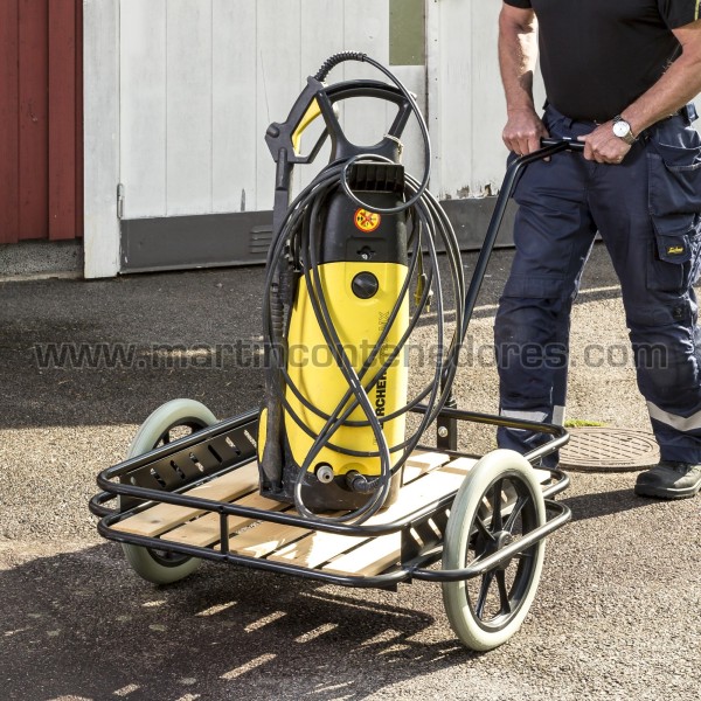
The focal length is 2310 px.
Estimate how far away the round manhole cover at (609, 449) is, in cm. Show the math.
Edge pixels: (560, 449), (658, 449)
True size ≈ 37.1 cm
Size in the image = 658 − 560 = 98 px
Depth = focal length × true size / size in the image = 2310 × 37.1 / 98 = 874.5 cm
